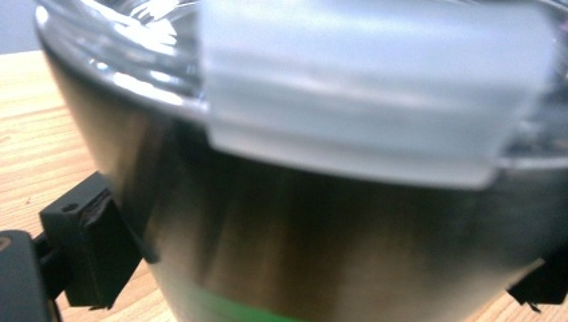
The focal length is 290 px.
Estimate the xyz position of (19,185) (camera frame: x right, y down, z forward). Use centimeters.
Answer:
(-20.2, 1.9, 22.0)

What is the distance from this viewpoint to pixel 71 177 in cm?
22.9

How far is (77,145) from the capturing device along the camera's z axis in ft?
0.843

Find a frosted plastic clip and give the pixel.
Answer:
(362,99)

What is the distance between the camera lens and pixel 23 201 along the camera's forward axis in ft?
0.688

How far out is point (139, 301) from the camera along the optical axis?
0.167m

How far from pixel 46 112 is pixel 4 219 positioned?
0.136 meters

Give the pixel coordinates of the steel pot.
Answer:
[320, 228]

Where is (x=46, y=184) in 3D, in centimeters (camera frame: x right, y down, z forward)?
(-18.4, 1.8, 22.3)

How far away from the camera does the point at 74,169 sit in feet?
0.773

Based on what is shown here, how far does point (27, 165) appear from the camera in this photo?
23.5 cm

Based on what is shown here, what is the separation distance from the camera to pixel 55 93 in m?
0.317

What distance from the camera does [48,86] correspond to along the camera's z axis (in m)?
0.325
